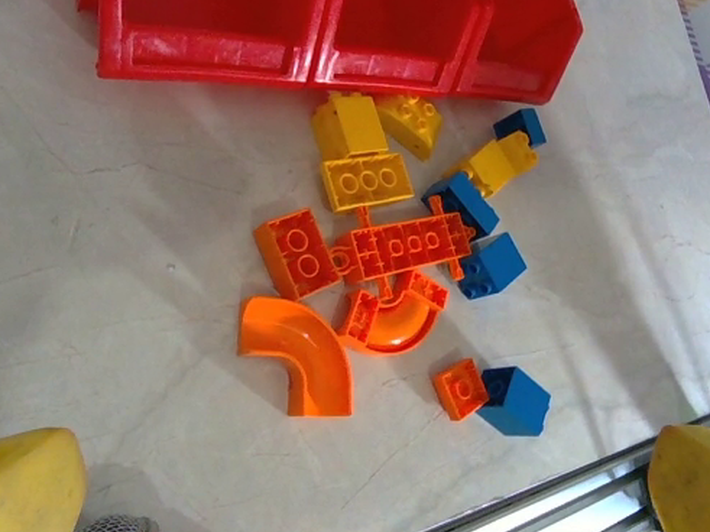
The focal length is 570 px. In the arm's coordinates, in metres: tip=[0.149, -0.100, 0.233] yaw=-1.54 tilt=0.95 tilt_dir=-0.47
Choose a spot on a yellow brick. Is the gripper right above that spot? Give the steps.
Yellow brick: at (373, 179)
Going straight down, the gripper lands at: (105, 449)
Error right in the picture ≈ 0.138 m
Error up in the picture ≈ 0.165 m
Picture right, in the arm's axes = (cos(yaw), sin(yaw)) = (cos(-1.54), sin(-1.54)) = (0.031, -1.000)
Picture up, in the arm's axes = (-sin(yaw), cos(yaw)) = (1.000, 0.031)
Move = error right * picture right + error up * picture up = 0.138 * (0.031, -1.000) + 0.165 * (1.000, 0.031) = (0.169, -0.133) m
Goal = tip + move = (0.149, -0.100) + (0.169, -0.133) = (0.318, -0.233) m
Length of the move = sqrt(0.169^2 + (-0.133)^2) = 0.215 m
Lined up (within 0.02 m)? 0.215 >= 0.02, so no
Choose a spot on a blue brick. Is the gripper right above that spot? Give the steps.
Blue brick: at (515, 411)
Going straight down, the gripper lands at: (105, 449)
Error right in the picture ≈ 0.246 m
Error up in the picture ≈ 0.021 m
Picture right, in the arm's axes = (cos(yaw), sin(yaw)) = (cos(-1.54), sin(-1.54)) = (0.031, -1.000)
Picture up, in the arm's axes = (-sin(yaw), cos(yaw)) = (1.000, 0.031)
Move = error right * picture right + error up * picture up = 0.246 * (0.031, -1.000) + 0.021 * (1.000, 0.031) = (0.029, -0.245) m
Goal = tip + move = (0.149, -0.100) + (0.029, -0.245) = (0.178, -0.345) m
Length of the move = sqrt(0.029^2 + (-0.245)^2) = 0.247 m
Lined up (within 0.02 m)? 0.247 >= 0.02, so no
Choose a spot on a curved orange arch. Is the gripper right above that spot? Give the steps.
Curved orange arch: at (279, 328)
Going straight down, the gripper lands at: (105, 449)
Error right in the picture ≈ 0.081 m
Error up in the picture ≈ 0.064 m
Picture right, in the arm's axes = (cos(yaw), sin(yaw)) = (cos(-1.54), sin(-1.54)) = (0.031, -1.000)
Picture up, in the arm's axes = (-sin(yaw), cos(yaw)) = (1.000, 0.031)
Move = error right * picture right + error up * picture up = 0.081 * (0.031, -1.000) + 0.064 * (1.000, 0.031) = (0.067, -0.079) m
Goal = tip + move = (0.149, -0.100) + (0.067, -0.079) = (0.216, -0.179) m
Length of the move = sqrt(0.067^2 + (-0.079)^2) = 0.104 m
Lined up (within 0.02 m)? 0.104 >= 0.02, so no
